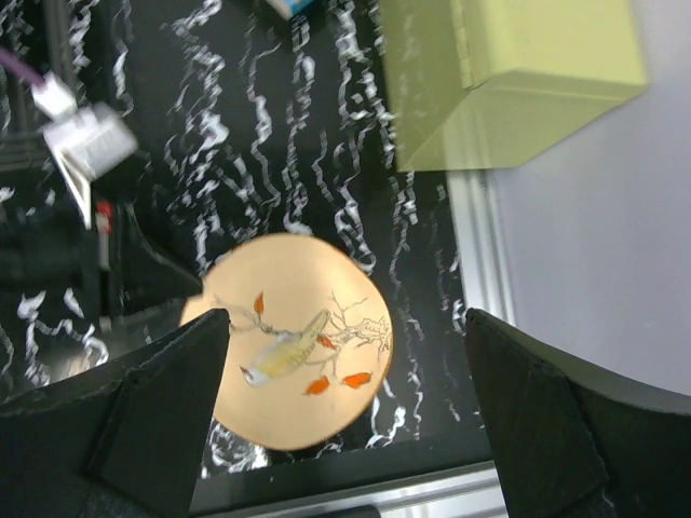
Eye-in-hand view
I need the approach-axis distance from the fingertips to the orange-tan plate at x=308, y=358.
Still 11.8 cm.
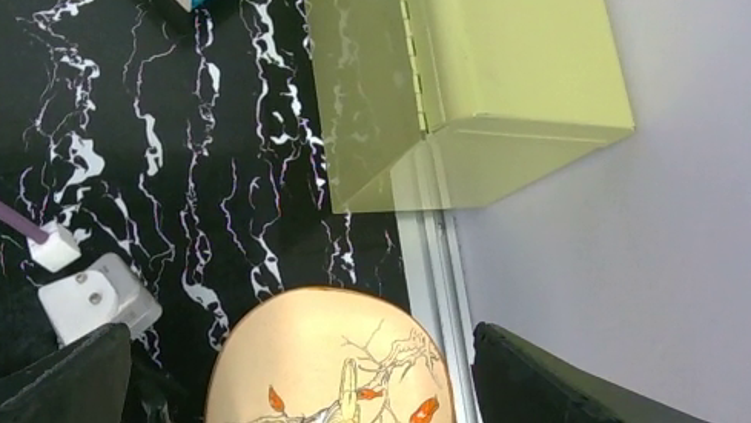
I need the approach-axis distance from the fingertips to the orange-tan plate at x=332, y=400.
Still 14.2 cm.
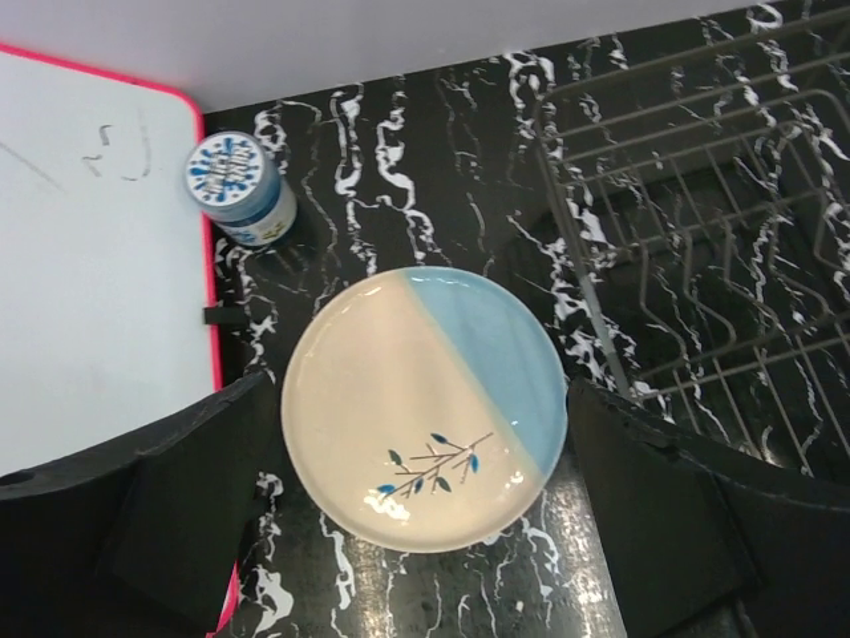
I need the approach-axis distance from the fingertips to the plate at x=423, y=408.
Still 11.9 cm.
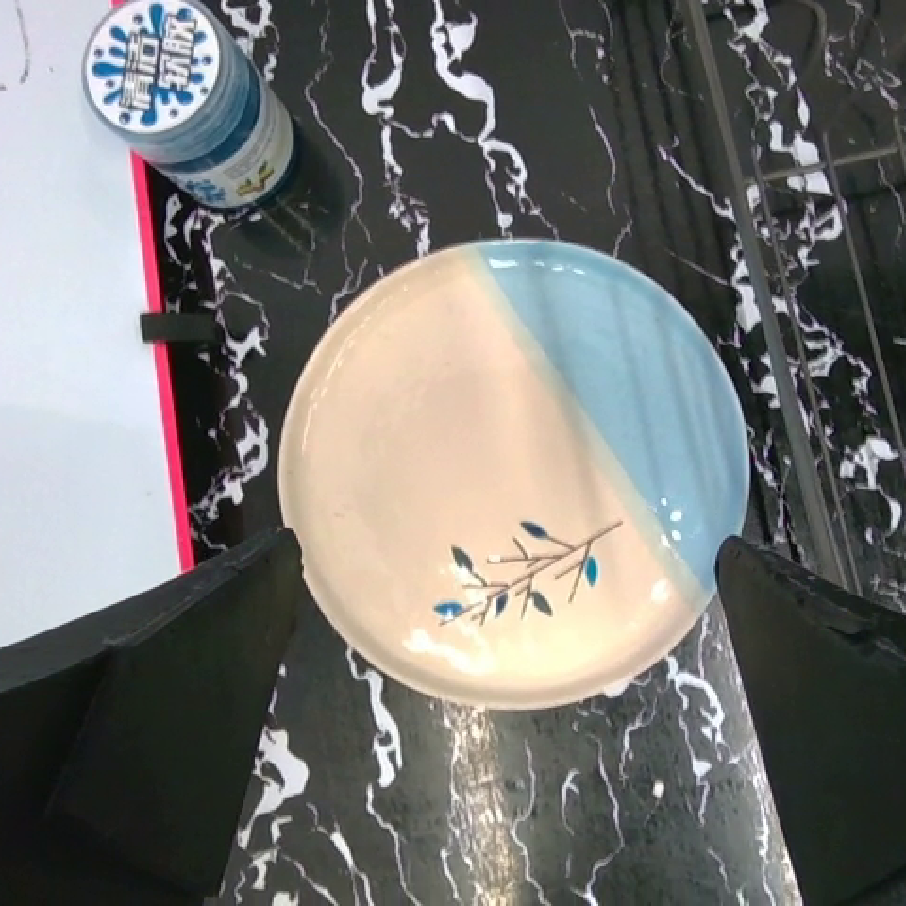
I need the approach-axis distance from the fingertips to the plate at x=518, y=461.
Still 13.2 cm.
